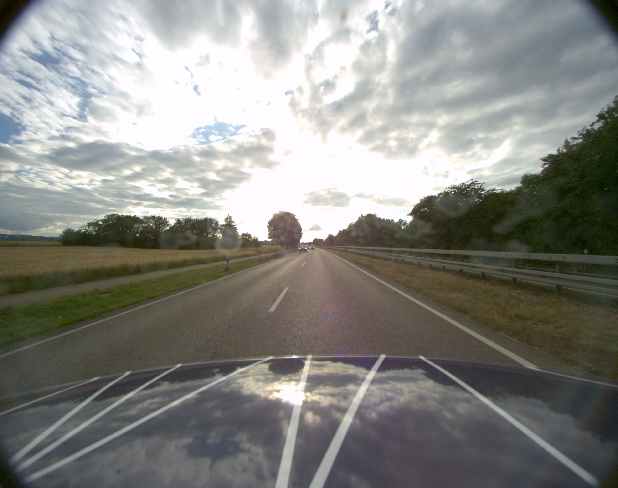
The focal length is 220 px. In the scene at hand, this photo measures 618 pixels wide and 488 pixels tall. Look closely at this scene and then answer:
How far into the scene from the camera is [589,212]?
1327 centimetres

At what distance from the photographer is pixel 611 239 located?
13715 millimetres

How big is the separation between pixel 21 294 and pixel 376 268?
18.3 m

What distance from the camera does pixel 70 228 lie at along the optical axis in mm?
54784

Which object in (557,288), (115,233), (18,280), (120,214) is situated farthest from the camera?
(120,214)

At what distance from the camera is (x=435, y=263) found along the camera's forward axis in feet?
37.7

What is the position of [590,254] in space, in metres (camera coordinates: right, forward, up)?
(19.59, 15.19, -0.59)

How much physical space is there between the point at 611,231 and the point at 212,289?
82.7ft

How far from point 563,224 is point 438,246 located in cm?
1762

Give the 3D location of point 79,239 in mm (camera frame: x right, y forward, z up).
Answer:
(-57375, 54089, 1785)

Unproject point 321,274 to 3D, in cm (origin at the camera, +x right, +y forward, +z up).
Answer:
(59, 1186, -154)

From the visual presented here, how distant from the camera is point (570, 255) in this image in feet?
52.8

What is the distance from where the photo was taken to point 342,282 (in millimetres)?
9280

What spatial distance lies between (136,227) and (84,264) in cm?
5067

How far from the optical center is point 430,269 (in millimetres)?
12592

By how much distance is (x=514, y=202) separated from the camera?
34640mm

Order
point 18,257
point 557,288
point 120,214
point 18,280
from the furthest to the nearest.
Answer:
1. point 120,214
2. point 18,257
3. point 18,280
4. point 557,288

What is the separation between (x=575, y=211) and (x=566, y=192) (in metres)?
4.64

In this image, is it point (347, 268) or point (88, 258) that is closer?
point (347, 268)

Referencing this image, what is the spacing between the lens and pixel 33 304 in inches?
349

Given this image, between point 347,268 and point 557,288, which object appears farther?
point 347,268

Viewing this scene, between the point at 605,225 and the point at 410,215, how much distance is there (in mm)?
22581

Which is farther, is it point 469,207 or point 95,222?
point 95,222
